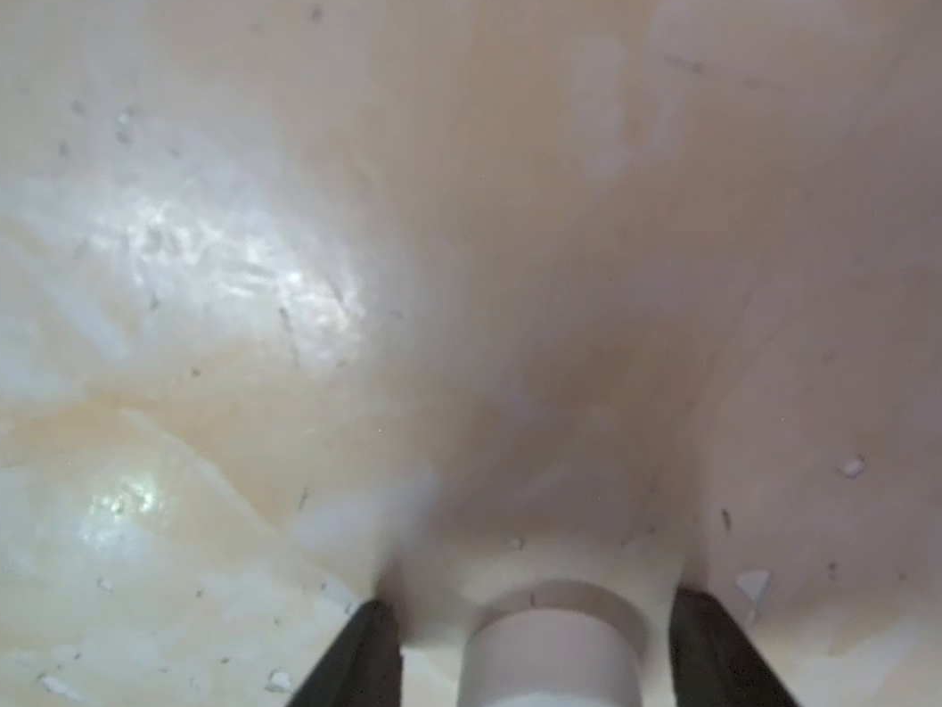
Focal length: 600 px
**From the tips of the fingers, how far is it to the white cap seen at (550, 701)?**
The Euclidean distance from the gripper fingertips to the white cap seen at (550, 701) is 13 millimetres.

